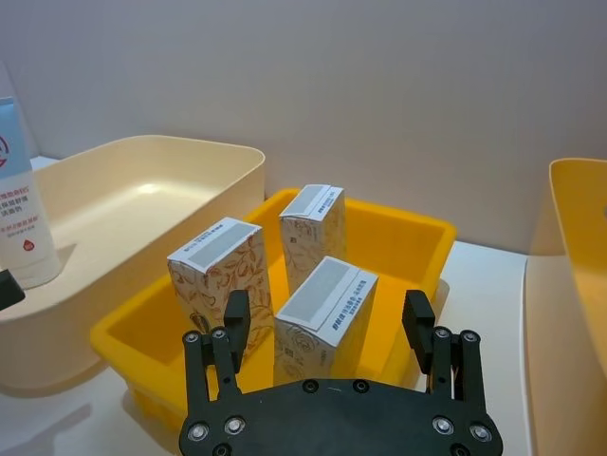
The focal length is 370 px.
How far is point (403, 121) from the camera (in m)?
0.398
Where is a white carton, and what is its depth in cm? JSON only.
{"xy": [321, 323], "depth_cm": 18.4}
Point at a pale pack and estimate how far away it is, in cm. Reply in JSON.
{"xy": [222, 261], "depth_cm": 23.7}
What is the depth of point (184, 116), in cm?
52.4
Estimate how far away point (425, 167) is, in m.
0.413
